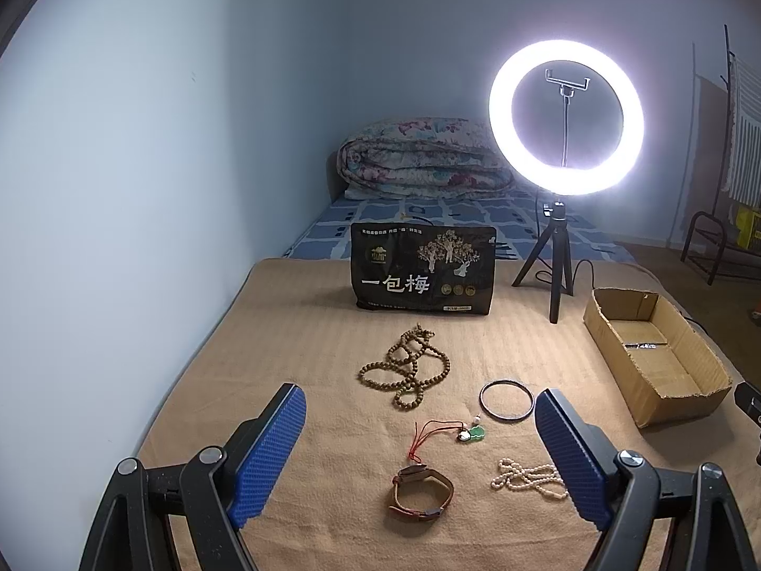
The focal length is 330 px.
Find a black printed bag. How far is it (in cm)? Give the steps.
Position in the image: (422, 268)
Edge pixels: (350, 263), (494, 270)
Span in the image = √((494 - 350)² + (270 - 263)²) = 144 px
Physical span ≈ 23.5 cm
Distance from the camera = focal length × physical span / span in the image = 330 × 23.5 / 144 = 53.9 cm
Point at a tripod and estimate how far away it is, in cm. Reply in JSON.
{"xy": [554, 232], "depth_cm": 51.5}
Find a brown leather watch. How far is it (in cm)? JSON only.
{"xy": [416, 472], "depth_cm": 28.3}
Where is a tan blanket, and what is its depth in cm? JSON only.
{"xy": [501, 560], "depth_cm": 21.5}
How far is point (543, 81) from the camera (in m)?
0.386
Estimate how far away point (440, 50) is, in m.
1.248
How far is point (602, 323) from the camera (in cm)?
42.9
